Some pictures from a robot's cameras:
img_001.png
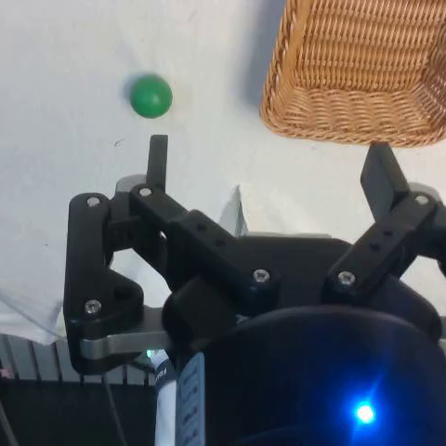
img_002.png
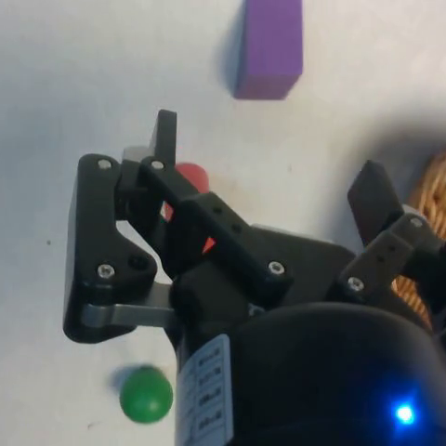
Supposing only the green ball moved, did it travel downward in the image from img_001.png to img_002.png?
yes
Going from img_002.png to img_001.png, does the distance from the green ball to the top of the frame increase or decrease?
decrease
